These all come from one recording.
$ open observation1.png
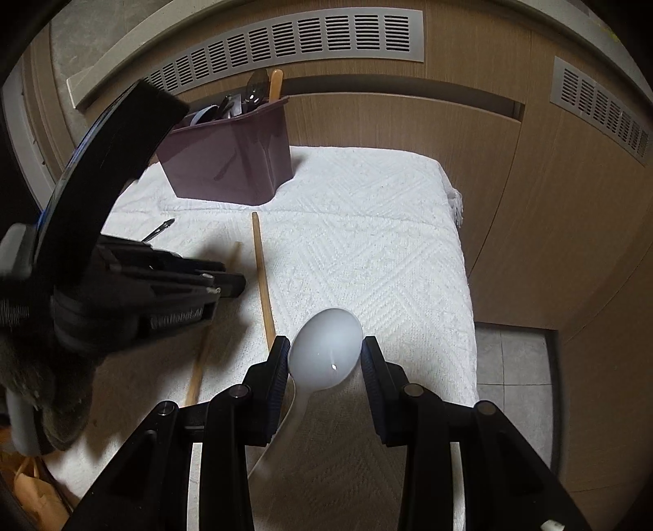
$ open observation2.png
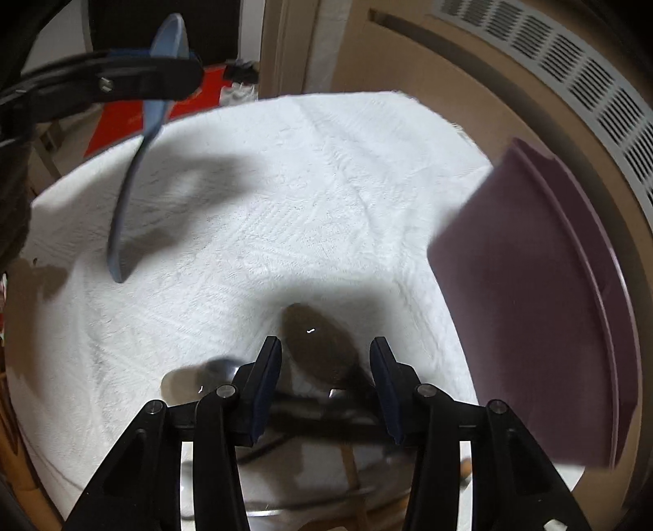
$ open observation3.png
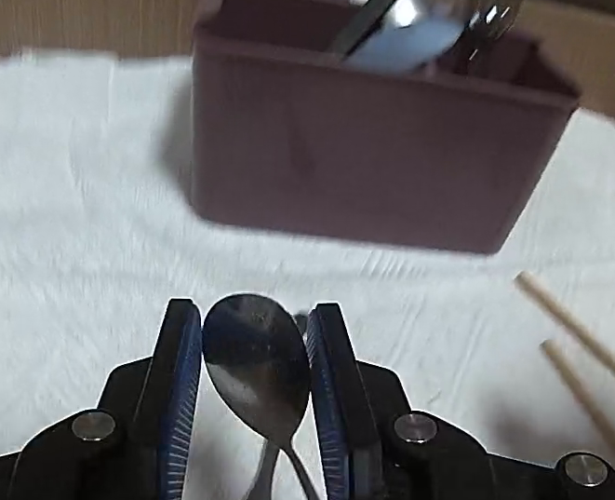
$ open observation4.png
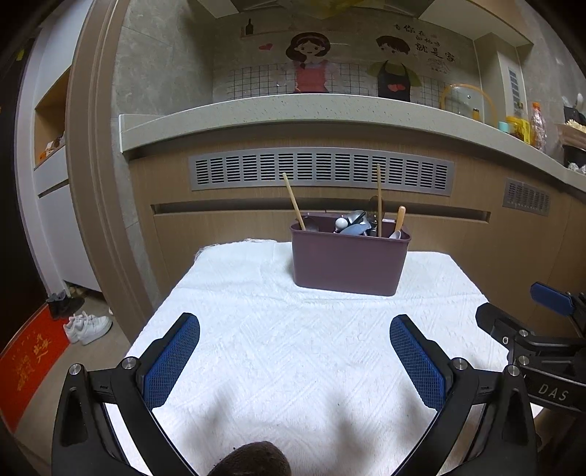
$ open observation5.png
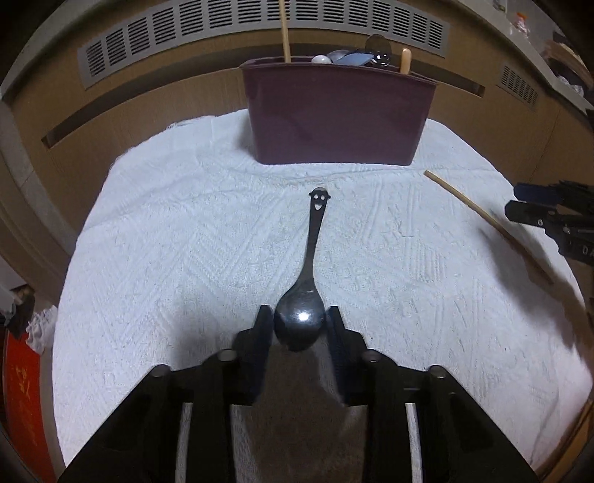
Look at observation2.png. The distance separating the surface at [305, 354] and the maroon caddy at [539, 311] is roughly 12.8 cm.
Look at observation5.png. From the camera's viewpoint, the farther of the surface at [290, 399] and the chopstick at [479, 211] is the chopstick at [479, 211].
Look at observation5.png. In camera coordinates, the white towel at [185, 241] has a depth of 16.0 cm.
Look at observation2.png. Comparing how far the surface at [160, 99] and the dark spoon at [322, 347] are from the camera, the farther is the dark spoon at [322, 347].
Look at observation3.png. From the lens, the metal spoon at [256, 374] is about 12.8 cm away.
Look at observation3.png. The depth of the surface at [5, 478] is 7.5 cm.
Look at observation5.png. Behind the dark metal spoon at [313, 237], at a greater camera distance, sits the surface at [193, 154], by 7.5 cm.
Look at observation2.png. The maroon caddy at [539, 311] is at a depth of 9.3 cm.
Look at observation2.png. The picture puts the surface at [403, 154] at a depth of 21.5 cm.
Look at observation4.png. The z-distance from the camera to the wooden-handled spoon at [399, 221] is 35.6 cm.
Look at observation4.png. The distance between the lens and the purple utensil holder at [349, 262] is 33.8 cm.
